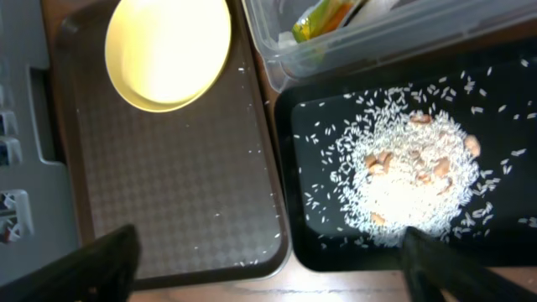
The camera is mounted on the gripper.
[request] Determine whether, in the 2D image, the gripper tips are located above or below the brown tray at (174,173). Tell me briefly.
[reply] In the 2D image, the gripper tips are below the brown tray at (174,173).
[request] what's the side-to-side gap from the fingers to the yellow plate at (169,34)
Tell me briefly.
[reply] Roughly 13.2 cm to the left.
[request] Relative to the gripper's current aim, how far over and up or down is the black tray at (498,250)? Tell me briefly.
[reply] Correction is 21.7 cm to the right and 12.0 cm down.
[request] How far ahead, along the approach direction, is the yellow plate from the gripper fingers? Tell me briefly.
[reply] About 32.1 cm along the axis.
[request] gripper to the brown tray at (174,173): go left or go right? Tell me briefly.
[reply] My answer: left.
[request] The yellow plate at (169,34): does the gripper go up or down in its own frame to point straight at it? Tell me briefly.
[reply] You'd move up.
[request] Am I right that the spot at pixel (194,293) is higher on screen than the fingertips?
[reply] No.
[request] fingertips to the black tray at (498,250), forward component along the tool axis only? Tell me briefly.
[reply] I'd say 12.1 cm.
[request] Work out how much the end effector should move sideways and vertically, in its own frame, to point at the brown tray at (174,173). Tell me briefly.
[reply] Move 12.2 cm to the left and 10.5 cm down.
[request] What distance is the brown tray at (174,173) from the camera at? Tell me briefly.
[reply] I'd estimate 35.6 cm.
